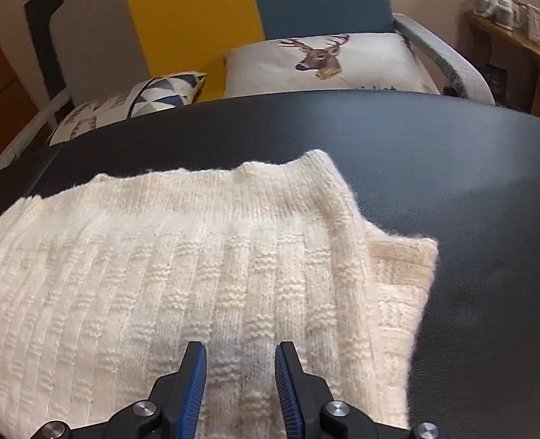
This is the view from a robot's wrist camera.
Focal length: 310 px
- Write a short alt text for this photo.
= A two-fingered black gripper reaches toward a cream knit fabric on a black surface, with cushions behind it.
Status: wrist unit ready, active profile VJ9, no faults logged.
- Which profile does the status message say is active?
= The active profile is VJ9.
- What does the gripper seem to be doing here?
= It seems to be handling or folding a cream knitted item on a dark table.
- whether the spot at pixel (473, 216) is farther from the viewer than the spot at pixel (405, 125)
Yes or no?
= No
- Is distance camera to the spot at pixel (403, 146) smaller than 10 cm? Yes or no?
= No
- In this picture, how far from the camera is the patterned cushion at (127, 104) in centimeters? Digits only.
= 73.1
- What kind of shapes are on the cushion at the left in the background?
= Dark and light triangles
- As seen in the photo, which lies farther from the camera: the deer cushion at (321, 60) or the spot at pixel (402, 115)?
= deer cushion at (321, 60)
